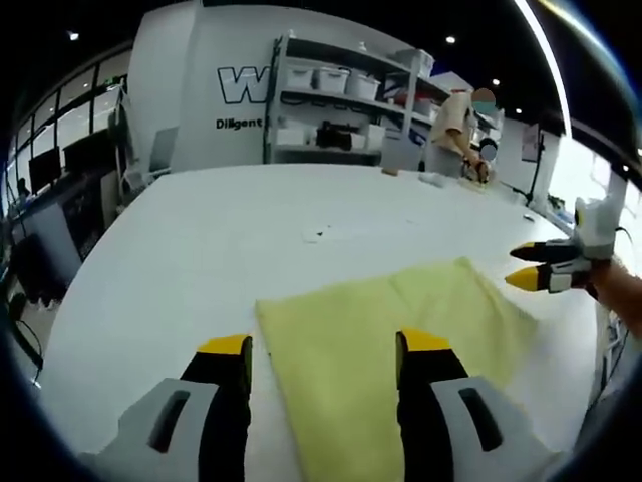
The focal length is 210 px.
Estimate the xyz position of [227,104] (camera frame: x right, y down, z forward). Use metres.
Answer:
(-1.077, -1.484, 1.803)

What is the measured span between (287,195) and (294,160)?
1.997 meters

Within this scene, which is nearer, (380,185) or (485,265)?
(485,265)

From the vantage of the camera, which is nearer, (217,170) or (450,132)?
(217,170)

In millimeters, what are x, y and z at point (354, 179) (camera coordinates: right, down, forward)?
(105, -222, 745)

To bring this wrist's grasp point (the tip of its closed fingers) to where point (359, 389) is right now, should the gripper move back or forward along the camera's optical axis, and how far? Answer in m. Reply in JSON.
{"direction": "forward", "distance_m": 0.022}

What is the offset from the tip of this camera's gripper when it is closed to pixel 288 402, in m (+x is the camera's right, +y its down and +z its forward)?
(-0.027, 0.076, 0.006)

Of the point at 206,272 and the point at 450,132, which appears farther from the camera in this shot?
the point at 450,132

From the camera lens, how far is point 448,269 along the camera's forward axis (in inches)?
12.31

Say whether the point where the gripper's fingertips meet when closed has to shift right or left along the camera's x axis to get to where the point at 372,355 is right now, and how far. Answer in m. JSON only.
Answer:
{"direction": "right", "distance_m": 0.047}

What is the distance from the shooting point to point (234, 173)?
69.6cm

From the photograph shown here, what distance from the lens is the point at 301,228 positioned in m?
0.387

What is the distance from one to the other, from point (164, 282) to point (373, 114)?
307.8 cm

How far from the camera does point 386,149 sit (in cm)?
207.8

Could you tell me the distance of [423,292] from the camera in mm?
261

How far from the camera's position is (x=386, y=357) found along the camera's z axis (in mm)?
176

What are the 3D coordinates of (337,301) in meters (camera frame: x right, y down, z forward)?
(0.014, 0.070, 0.238)

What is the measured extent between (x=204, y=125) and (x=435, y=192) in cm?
231.1

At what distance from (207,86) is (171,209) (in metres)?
2.168

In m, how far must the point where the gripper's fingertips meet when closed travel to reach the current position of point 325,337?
0.082

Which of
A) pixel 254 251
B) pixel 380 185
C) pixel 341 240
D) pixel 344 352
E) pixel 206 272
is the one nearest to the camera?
pixel 344 352

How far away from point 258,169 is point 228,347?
0.774m

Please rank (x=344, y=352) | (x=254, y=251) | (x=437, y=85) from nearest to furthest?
(x=344, y=352) → (x=254, y=251) → (x=437, y=85)

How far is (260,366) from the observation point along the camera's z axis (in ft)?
0.532

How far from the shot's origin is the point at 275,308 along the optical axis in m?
0.218

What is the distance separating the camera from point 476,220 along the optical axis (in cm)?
57.0

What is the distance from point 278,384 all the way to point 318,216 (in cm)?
33.7
